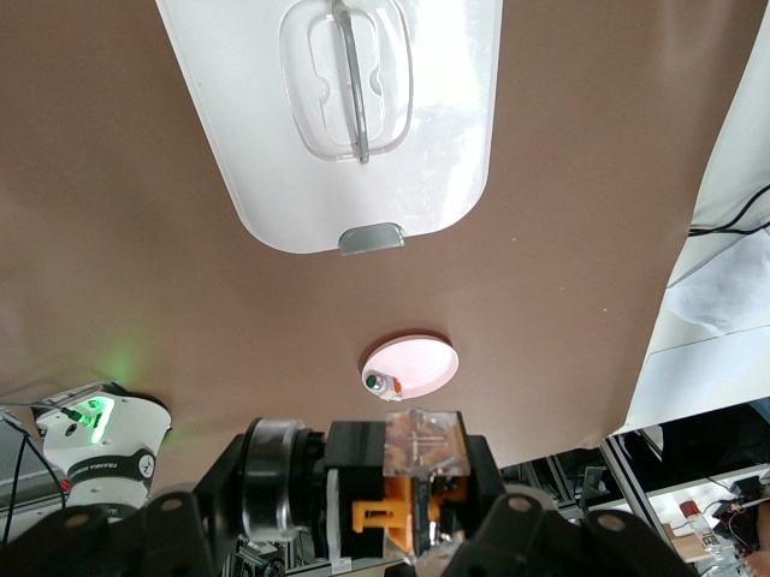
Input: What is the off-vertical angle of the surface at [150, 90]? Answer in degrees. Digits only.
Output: 90
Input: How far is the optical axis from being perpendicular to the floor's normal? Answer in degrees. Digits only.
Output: 44
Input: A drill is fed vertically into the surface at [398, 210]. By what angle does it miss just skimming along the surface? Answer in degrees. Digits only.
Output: 87
